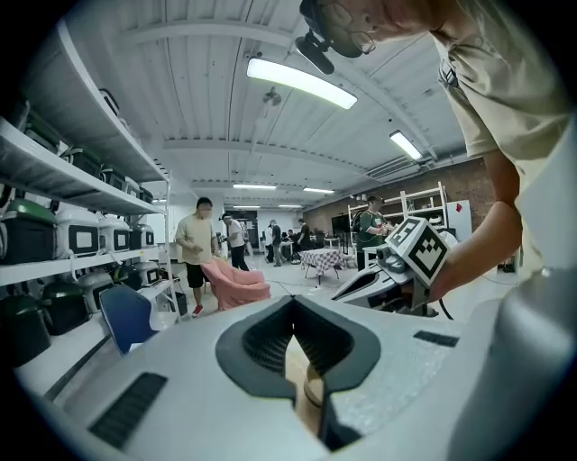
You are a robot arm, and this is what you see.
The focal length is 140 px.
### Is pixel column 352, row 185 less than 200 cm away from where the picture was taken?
Nope

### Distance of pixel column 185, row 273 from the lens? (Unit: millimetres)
3374 mm

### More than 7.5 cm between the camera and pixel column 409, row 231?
Yep

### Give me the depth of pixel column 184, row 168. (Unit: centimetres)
286.3 cm

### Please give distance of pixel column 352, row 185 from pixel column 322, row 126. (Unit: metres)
3.243 m

